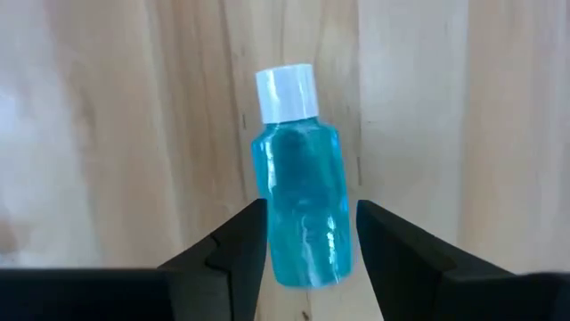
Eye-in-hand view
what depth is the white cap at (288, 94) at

11.4 cm.

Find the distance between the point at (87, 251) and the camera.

14.6 cm.

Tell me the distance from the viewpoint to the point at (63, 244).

14.6 cm.

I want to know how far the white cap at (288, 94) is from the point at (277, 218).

4.9 cm.

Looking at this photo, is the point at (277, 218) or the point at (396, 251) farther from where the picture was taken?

The point at (277, 218).

